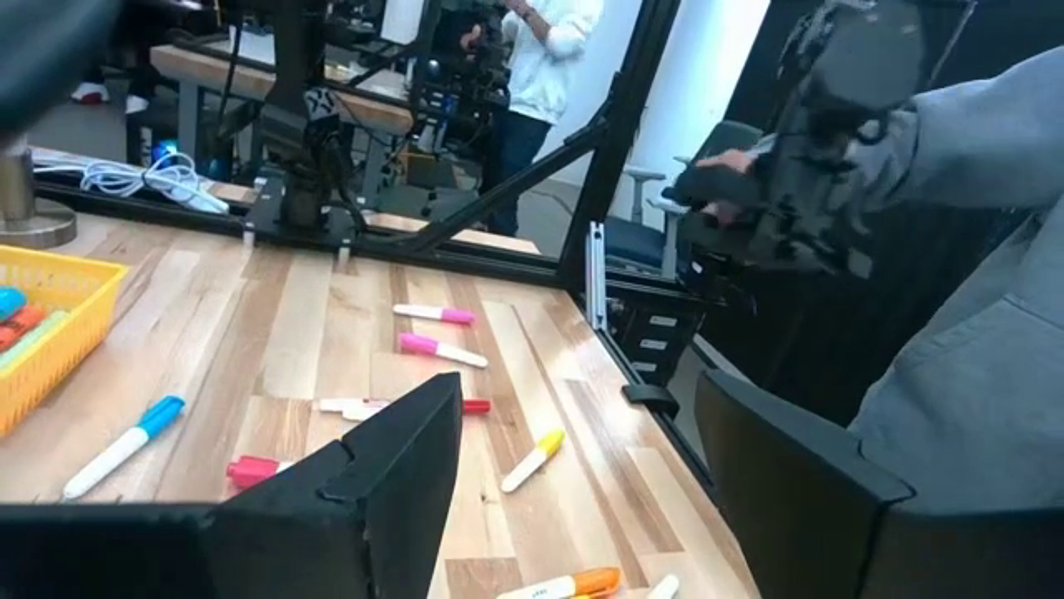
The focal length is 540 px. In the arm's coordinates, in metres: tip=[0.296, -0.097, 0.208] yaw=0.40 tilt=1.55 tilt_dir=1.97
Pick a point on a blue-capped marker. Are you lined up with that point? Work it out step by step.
Blue-capped marker: pixel (163, 413)
Spot straight below the gripper: below the image
Offset right in the image ~ -0.215 m
Offset up in the image ~ 0.202 m
Image right, in the arm's axes = (cos(yaw), sin(yaw)) = (cos(0.40), sin(0.40)) = (0.921, 0.389)
Image up, in the arm's axes = (-sin(yaw), cos(yaw)) = (-0.389, 0.921)
Move = offset right * image right + offset up * image up = -0.215 * (0.921, 0.389) + 0.202 * (-0.389, 0.921) = (-0.277, 0.102) m
Target = tip + move = (0.296, -0.097) + (-0.277, 0.102) = (0.019, 0.005) m
Distance to move = sqrt((-0.277)**2 + 0.102**2) = 0.295 m
Lined up (within 0.02 m)? 0.295 >= 0.02, so no
